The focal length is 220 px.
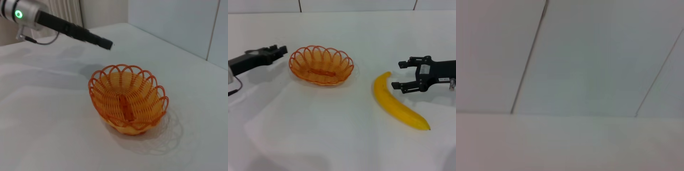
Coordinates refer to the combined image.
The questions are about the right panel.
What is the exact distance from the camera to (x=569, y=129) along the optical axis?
0.44 metres

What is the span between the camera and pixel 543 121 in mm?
428

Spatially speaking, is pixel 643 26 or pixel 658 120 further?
pixel 658 120

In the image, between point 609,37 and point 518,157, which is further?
point 609,37

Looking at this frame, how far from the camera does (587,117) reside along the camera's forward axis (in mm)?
521

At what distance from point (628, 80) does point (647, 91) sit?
0.346 ft

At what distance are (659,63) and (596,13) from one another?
271 millimetres

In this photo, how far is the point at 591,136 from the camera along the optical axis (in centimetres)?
44.5

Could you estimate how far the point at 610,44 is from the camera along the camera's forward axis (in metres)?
0.44

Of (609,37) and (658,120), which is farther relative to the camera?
(658,120)

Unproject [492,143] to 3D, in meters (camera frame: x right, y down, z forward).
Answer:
(-0.110, 0.083, 0.323)

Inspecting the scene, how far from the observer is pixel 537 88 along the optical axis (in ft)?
1.33

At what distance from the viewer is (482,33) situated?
0.30 m

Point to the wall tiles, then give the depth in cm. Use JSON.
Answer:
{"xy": [591, 64], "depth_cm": 44.3}

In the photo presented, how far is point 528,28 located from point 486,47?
0.07 metres

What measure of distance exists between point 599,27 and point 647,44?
6.30 inches

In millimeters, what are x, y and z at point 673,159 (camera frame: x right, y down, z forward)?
(237, 163, 490)

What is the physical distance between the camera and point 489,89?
356mm
